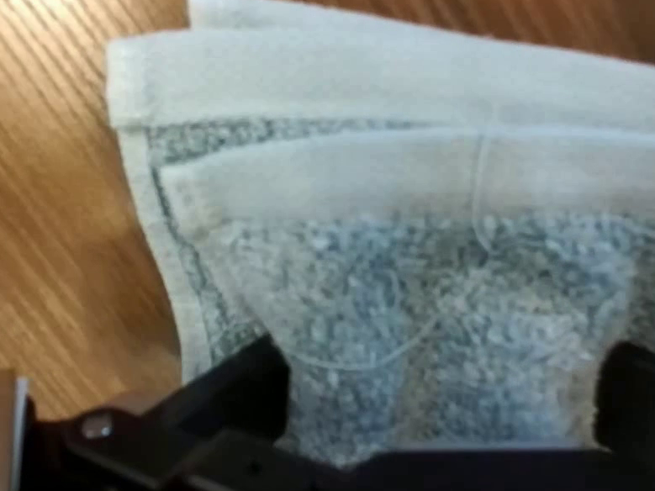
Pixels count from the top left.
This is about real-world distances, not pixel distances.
- spatial distance the spot at pixel [653, 208] to the spot at pixel [578, 205]: 0.014 meters
- the spot at pixel [527, 440] depth: 0.136 meters
- d(the spot at pixel [527, 440], the spot at pixel [190, 246]): 0.085 meters
- camera range to the spot at pixel [578, 205]: 0.121 meters
- the spot at pixel [653, 208] z distance from camera: 0.121 meters
- the spot at pixel [441, 292] camera range: 0.129 meters
